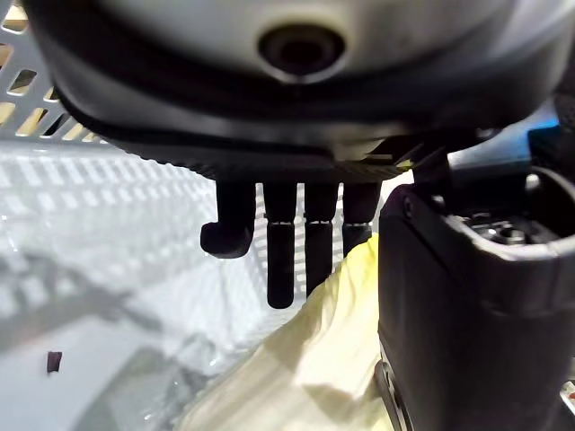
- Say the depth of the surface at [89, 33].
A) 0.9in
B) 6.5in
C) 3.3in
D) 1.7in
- D
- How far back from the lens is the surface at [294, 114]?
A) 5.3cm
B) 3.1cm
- A
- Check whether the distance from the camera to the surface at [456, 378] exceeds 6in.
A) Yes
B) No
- B
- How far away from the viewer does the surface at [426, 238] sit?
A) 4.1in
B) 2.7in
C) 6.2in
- B
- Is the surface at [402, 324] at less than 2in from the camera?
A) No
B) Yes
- A
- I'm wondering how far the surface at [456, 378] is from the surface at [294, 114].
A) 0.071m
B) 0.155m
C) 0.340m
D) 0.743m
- A
